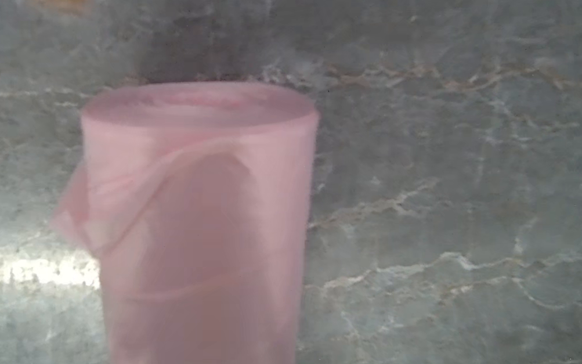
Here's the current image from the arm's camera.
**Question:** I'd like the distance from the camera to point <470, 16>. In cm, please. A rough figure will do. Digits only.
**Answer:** 11

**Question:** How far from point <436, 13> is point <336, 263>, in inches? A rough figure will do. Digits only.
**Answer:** 3

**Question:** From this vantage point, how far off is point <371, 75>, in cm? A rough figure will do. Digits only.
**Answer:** 11

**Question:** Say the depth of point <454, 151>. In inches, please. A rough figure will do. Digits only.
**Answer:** 5

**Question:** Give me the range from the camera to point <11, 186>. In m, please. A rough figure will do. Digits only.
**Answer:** 0.09

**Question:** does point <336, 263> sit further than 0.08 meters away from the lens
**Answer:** Yes.

